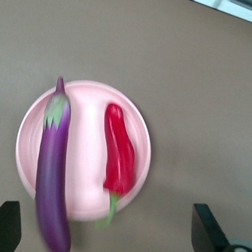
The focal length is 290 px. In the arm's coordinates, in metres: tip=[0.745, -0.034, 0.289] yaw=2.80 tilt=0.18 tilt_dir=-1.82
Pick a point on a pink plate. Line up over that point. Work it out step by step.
Pink plate: pixel (83, 197)
Going straight down, the gripper lands at: (121, 170)
Offset right in the image ≈ -0.060 m
Offset up in the image ≈ -0.044 m
Image right, in the arm's axes = (cos(yaw), sin(yaw)) = (cos(2.80), sin(2.80)) = (-0.942, 0.335)
Image up, in the arm's axes = (-sin(yaw), cos(yaw)) = (-0.335, -0.942)
Move = offset right * image right + offset up * image up = -0.060 * (-0.942, 0.335) + (-0.044) * (-0.335, -0.942) = (0.071, 0.021) m
Goal = tip + move = (0.745, -0.034) + (0.071, 0.021) = (0.816, -0.013) m
Distance to move = sqrt(0.071^2 + 0.021^2) = 0.074 m
Lined up already (within 0.02 m)? 0.074 >= 0.02, so no
